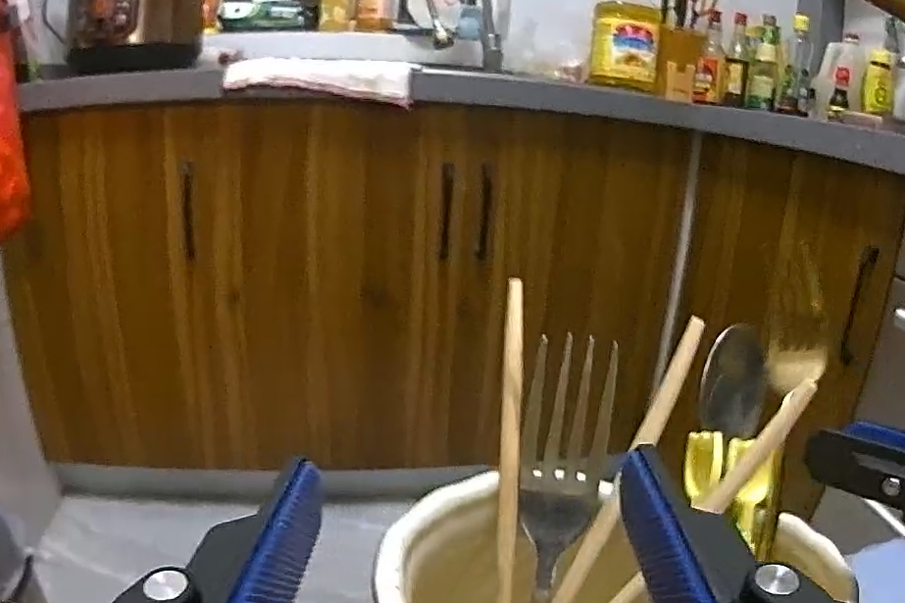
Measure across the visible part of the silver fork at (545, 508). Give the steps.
Real size ≈ 2.2 cm
Edge pixels: (517, 505), (594, 515)
Size in pixels = √((594 - 517)² + (515 - 505)²) = 78 px
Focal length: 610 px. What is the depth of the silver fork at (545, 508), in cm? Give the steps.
Depth = focal length · real size / size in pixels = 610 · 2.2 / 78 = 17.2 cm
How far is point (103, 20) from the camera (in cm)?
75.5
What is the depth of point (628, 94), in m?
0.899
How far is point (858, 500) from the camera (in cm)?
58.3
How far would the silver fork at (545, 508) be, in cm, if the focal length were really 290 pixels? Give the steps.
Depth = focal length · real size / size in pixels = 290 · 2.2 / 78 = 8.2 cm
